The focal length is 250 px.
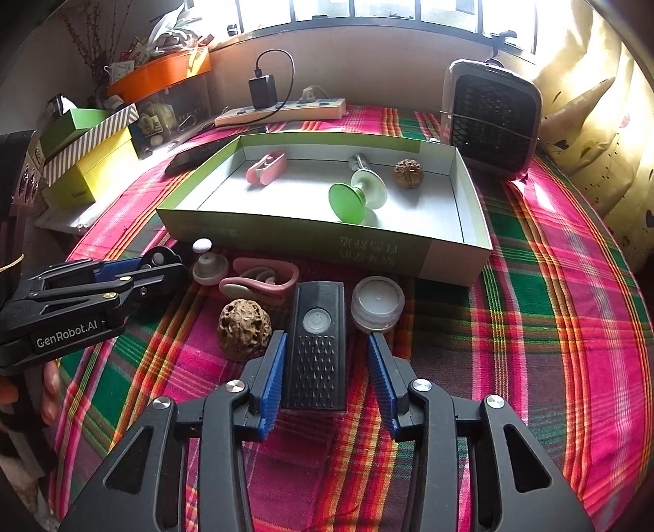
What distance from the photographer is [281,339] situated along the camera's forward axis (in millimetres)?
105

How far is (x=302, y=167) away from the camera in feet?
0.81

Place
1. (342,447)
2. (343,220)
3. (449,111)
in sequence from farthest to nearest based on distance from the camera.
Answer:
(449,111) > (343,220) > (342,447)

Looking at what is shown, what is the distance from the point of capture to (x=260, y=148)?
0.26 m

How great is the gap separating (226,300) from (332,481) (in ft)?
0.40

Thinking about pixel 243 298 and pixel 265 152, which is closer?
pixel 243 298

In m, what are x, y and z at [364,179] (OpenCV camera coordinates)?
(0.029, -0.070, 0.176)

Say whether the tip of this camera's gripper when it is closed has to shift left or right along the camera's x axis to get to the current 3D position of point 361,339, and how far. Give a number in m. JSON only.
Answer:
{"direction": "right", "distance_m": 0.018}

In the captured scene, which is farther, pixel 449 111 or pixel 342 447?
pixel 449 111

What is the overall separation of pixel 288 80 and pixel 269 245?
21.18 inches

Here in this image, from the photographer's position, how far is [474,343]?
121 millimetres

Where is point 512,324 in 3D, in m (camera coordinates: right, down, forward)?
(0.117, 0.032, 0.124)

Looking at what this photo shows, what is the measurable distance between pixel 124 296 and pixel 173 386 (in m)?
0.06

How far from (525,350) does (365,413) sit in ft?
0.34

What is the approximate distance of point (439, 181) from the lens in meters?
0.22

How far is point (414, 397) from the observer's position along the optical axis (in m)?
0.07

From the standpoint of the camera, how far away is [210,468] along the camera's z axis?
42mm

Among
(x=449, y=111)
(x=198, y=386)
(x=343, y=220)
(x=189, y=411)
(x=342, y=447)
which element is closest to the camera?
(x=189, y=411)

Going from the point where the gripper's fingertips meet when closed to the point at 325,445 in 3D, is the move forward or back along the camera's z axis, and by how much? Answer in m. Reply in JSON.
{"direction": "back", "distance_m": 0.033}

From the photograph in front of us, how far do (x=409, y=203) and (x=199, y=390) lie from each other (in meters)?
0.20

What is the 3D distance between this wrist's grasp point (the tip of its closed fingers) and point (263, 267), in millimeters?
59

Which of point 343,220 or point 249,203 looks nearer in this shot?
point 343,220

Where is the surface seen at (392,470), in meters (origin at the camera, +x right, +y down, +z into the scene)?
(0.031, 0.089, 0.086)

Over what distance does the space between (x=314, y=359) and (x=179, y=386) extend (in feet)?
0.28

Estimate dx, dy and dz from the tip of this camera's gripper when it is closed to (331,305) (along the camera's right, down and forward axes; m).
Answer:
(0.002, -0.021, -0.010)

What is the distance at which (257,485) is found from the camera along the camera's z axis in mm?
83

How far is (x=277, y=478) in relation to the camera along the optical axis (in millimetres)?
86
